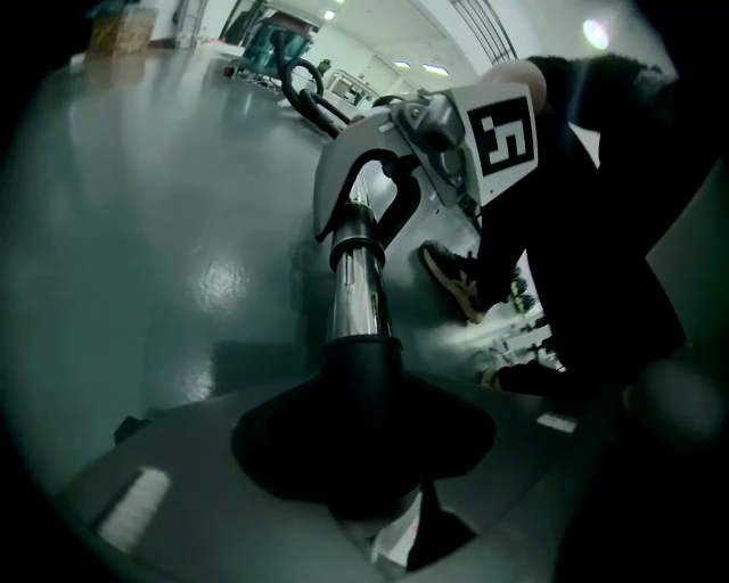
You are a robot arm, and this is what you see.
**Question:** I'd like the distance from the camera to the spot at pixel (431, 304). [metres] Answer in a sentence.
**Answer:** Along the camera's viewing axis, the spot at pixel (431, 304) is 0.372 metres out.

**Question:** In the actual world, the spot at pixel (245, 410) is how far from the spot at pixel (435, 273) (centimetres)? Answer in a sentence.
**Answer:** From the spot at pixel (245, 410) to the spot at pixel (435, 273) it is 44.6 centimetres.

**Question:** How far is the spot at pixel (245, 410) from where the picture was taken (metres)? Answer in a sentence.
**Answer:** The depth of the spot at pixel (245, 410) is 0.102 metres.

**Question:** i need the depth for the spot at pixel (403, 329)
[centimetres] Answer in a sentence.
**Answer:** The camera is separated from the spot at pixel (403, 329) by 27.3 centimetres.

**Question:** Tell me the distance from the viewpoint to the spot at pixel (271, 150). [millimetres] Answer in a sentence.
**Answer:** The range from the camera to the spot at pixel (271, 150) is 266 millimetres.

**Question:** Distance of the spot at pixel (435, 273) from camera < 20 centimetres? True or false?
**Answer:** False

